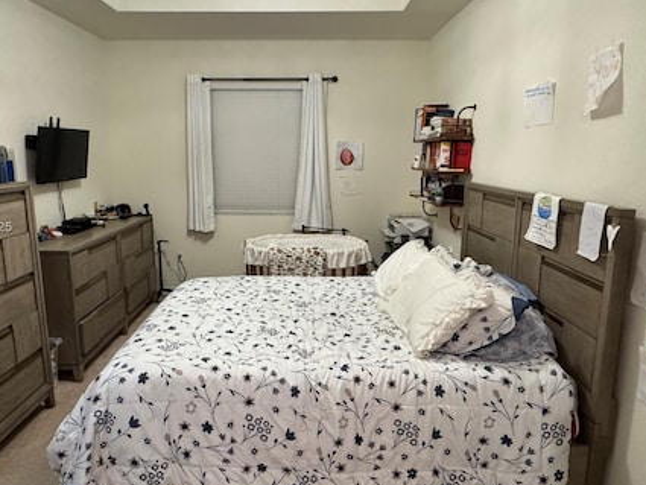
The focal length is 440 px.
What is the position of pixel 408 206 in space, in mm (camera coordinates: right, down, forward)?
(824, -367, 4337)

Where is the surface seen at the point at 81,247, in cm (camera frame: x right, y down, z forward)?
(-156, 3, 276)

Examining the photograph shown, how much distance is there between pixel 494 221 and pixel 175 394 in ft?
6.03

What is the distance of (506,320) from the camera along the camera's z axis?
1.77m

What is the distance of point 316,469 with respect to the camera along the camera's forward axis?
169 cm

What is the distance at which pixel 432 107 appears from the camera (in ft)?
10.9

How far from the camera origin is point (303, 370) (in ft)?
5.64

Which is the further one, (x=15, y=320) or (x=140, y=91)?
(x=140, y=91)

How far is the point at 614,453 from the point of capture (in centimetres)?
169

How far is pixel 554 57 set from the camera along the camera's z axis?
2.01 m

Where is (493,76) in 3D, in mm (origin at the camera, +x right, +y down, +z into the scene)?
(1022, -1007, 2663)

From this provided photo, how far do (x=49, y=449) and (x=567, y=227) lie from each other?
216cm

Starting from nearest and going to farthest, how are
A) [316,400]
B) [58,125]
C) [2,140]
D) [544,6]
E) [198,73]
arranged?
[316,400] < [544,6] < [2,140] < [58,125] < [198,73]

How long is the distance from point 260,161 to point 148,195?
117 cm

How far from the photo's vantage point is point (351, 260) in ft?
12.3

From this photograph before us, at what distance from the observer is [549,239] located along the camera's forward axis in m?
1.88

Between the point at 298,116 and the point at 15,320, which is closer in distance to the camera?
the point at 15,320

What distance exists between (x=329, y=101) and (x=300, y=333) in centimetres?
272

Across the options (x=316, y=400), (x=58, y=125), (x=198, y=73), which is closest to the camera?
(x=316, y=400)

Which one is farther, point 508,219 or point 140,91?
point 140,91

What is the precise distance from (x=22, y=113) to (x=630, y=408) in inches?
143

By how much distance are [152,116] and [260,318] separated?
279cm

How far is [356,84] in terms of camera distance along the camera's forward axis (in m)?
4.10
